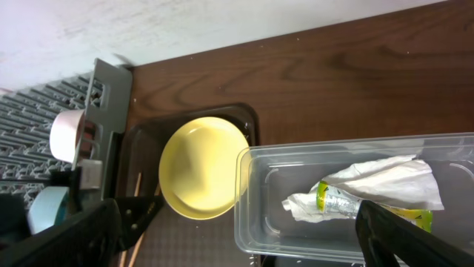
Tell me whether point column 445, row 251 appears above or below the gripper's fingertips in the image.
Point column 445, row 251 appears below the gripper's fingertips in the image.
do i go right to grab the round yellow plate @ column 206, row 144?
Nope.
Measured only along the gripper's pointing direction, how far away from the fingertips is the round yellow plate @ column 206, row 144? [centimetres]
Estimated 34.2 cm.
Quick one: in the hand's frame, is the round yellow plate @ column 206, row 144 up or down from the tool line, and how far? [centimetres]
The gripper should go 14.3 cm down.
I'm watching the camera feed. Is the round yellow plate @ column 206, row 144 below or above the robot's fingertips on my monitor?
In the picture, the round yellow plate @ column 206, row 144 is above the robot's fingertips.
